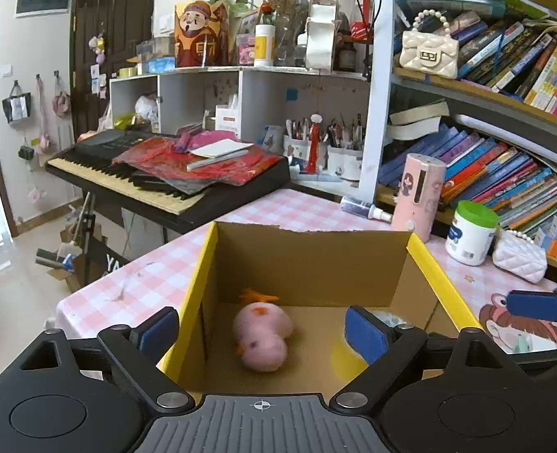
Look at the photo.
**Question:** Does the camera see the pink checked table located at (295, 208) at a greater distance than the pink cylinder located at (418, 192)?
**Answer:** Yes.

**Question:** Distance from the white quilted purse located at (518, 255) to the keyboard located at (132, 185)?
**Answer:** 871 mm.

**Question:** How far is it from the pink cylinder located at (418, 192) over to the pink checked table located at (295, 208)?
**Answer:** 263 mm.

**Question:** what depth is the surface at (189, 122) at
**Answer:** 1143 mm.

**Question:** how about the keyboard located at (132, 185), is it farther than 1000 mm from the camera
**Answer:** No.

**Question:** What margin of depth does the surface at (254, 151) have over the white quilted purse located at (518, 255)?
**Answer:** 335 mm.

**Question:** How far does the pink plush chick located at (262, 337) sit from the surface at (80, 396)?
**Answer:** 237 mm.

